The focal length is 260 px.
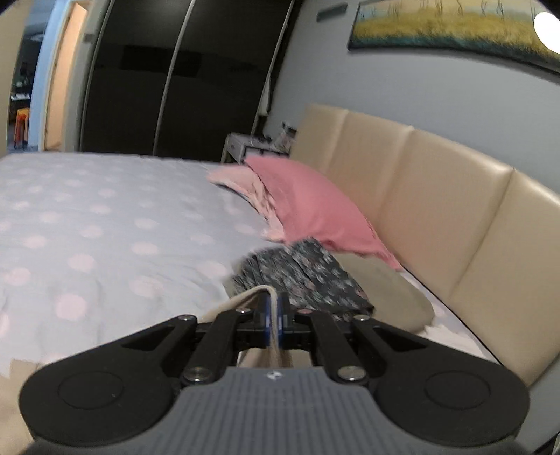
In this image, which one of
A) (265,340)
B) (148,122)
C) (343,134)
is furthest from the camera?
(148,122)

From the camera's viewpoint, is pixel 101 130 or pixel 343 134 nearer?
pixel 343 134

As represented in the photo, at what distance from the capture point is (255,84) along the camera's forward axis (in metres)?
2.062

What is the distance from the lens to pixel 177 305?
1.594ft

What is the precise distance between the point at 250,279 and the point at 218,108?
6.595ft

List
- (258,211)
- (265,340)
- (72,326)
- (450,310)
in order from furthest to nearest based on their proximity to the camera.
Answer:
(258,211) → (450,310) → (72,326) → (265,340)

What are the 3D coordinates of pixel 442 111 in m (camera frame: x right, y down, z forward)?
(0.686, -0.517, 0.830)

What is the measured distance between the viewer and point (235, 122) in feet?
7.124

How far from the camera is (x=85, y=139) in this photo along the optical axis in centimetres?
168.3

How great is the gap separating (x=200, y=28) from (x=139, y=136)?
1.061 meters

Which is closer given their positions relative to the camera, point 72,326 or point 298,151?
point 72,326

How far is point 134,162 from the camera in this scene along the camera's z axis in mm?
1165

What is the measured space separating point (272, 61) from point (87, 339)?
96.45 inches

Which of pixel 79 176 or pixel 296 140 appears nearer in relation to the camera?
pixel 79 176

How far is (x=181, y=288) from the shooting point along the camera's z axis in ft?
1.735

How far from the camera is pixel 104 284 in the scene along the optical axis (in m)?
0.455

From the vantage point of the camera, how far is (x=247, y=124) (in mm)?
2228

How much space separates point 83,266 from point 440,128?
1272 millimetres

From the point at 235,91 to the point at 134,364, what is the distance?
7.838 feet

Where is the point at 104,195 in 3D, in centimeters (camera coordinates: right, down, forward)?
(-60.8, -15.1, 78.5)

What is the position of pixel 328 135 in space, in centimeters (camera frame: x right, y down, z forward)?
(29.3, -56.0, 135.3)

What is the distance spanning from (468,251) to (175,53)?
7.648ft

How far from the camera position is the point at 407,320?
0.548 m
